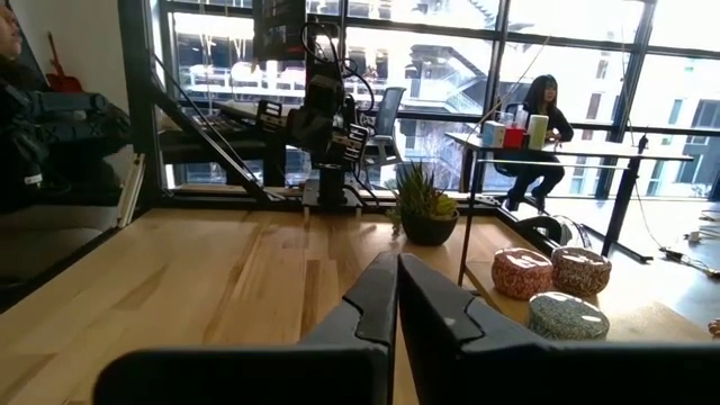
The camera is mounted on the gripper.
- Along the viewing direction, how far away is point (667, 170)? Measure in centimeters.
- Around 398.1 cm.
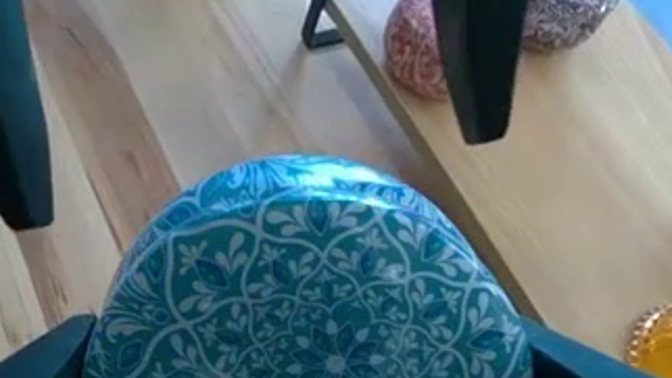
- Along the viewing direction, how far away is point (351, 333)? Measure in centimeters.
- Around 8.5 cm.
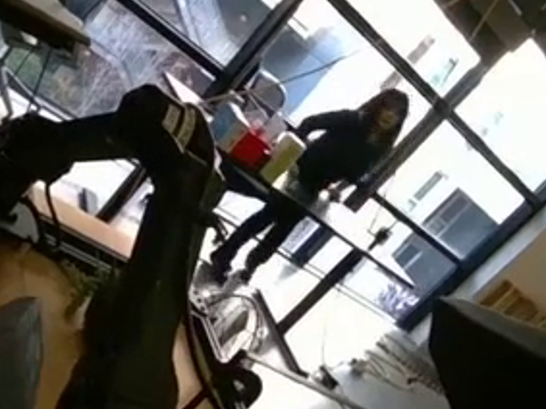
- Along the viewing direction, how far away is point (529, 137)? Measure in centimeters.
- Around 504.9 cm.
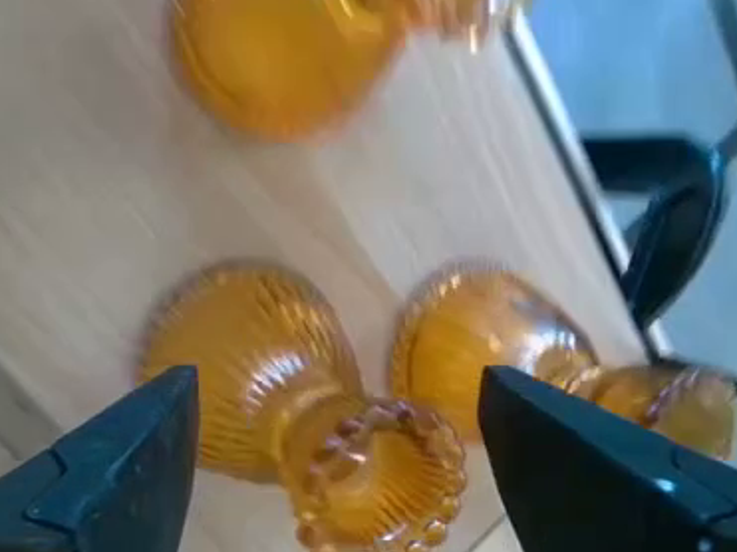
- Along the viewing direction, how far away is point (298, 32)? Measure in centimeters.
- Around 16.8 cm.
